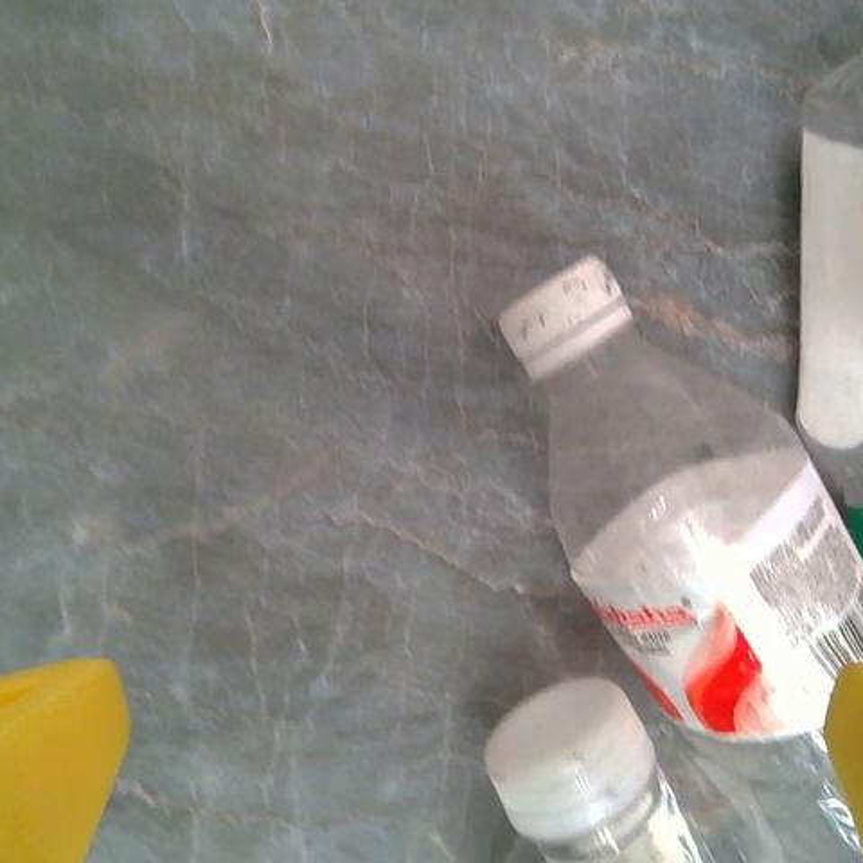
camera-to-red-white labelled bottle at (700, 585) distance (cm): 16.0
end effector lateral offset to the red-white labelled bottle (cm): 5.1 right
